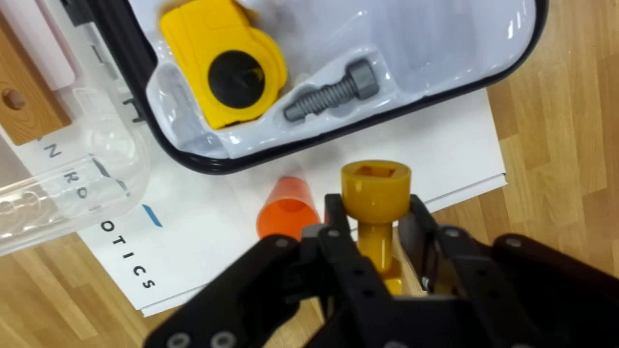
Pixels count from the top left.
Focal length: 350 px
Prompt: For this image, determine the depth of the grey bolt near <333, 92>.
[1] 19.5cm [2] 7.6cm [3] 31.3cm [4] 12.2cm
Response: 1

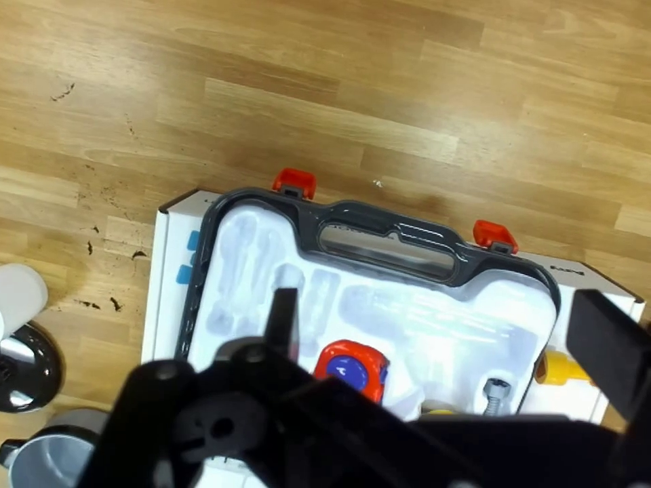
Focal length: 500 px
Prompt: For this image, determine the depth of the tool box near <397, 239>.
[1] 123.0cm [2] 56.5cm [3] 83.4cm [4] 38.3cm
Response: 4

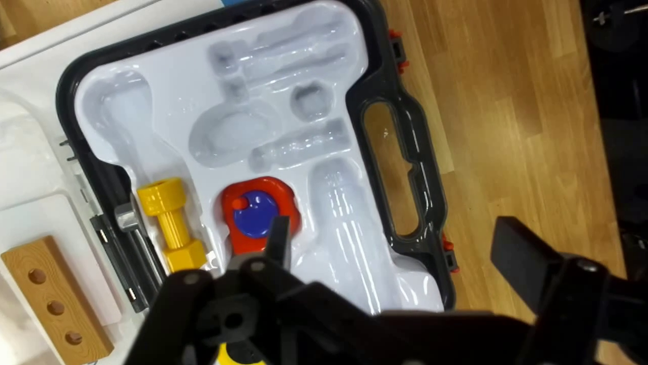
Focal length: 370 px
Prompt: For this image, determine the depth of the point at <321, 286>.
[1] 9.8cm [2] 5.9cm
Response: 1

